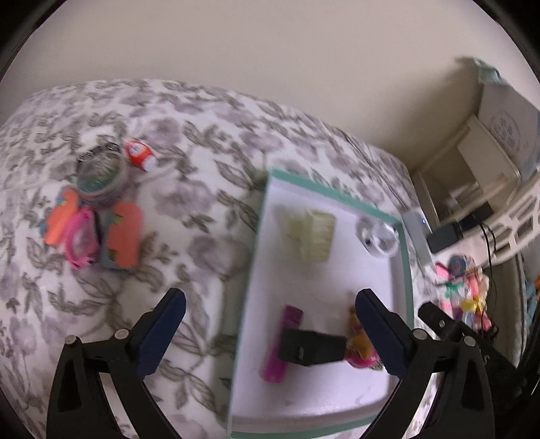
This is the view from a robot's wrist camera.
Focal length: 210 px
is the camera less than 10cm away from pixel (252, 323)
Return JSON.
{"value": false}
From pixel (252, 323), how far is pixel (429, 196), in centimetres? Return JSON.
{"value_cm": 55.8}
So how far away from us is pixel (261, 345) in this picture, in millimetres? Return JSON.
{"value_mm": 179}
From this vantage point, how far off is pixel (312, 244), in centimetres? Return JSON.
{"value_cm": 20.3}
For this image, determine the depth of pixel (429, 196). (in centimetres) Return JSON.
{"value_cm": 44.4}
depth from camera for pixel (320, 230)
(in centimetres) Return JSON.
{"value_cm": 20.0}
